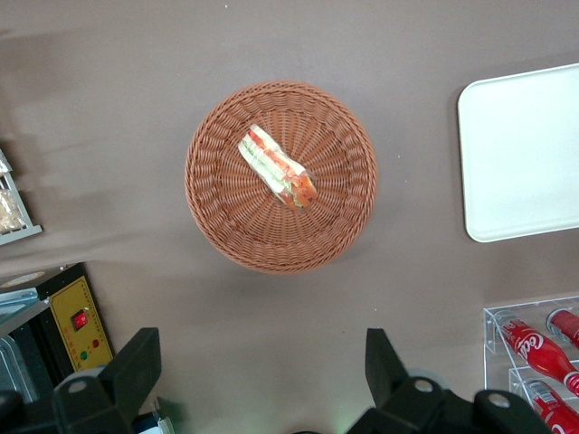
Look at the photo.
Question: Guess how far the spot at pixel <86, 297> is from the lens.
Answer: 603 millimeters

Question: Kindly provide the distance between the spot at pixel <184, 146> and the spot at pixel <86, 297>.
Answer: 313 millimeters

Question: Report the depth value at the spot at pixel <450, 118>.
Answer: 568 millimeters

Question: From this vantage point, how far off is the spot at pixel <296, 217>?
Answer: 590 millimeters

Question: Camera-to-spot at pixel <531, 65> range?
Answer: 550 millimeters

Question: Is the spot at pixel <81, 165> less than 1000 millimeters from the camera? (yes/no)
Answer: yes

